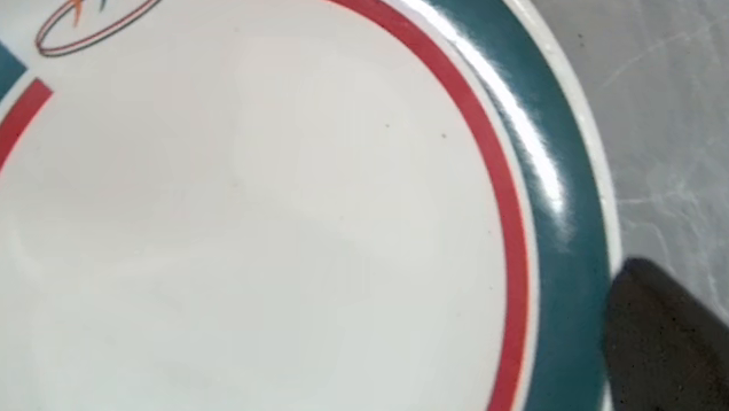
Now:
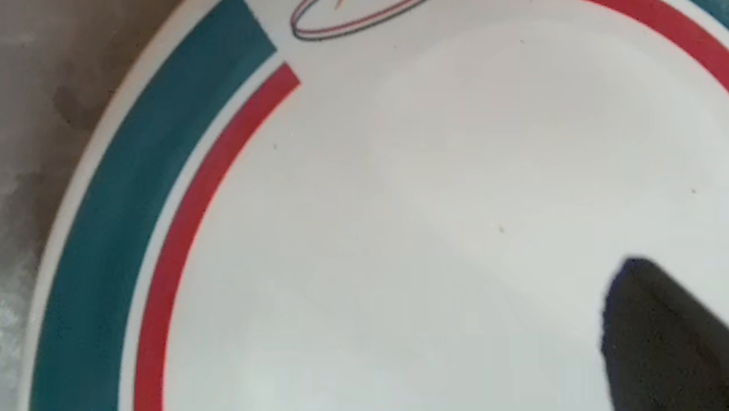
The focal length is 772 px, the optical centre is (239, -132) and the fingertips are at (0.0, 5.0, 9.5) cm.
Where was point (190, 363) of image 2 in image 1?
out of view
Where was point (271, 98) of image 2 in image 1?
[28, 109]
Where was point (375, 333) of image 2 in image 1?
[143, 289]
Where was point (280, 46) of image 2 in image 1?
[29, 65]
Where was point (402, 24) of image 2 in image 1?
[134, 31]
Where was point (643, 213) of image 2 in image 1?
[349, 148]
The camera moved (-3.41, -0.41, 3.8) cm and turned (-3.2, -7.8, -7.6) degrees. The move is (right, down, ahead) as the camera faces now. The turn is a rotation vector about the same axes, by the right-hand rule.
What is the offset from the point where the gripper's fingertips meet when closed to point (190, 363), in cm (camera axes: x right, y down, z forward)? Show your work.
Same point in image 1: out of view, so can't triangulate
Depth ≈ 13.7 cm
Right of the camera ≈ -0.9 cm
Down from the camera ≈ 8.2 cm
Offset = (right, down, depth) - fingertips = (-0.9, 8.2, 13.7) - (0.0, 5.0, 9.5) = (-0.9, 3.2, 4.2) cm
Would closing now pinch that exact spot? no
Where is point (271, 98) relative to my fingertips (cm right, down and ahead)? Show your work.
Same point in image 1: (28, 109)
Lens distortion: small
Corrected for the turn = (28, 109) rotated by (3.2, 7.8, 7.6) degrees = (114, 34)
Parallax in x = 114 - 271 = -157 px
Pixels from centre = 114 - 239 = -125 px
Depth = (focal length * move right - pixels from centre * move ahead) / parallax = (772 * (-3.41) - (-125) * 3.8) / (-157) = (-2632.52 - (-475)) / (-157) = -2157.52 / (-157) = 13.7 cm
Right of the camera ≈ 0.6 cm
Down from the camera ≈ 3.8 cm
Offset = (right, down, depth) - fingertips = (0.6, 3.8, 13.7) - (0.0, 5.0, 9.5) = (0.6, -1.2, 4.2) cm
Would closing now pinch that exact spot? no
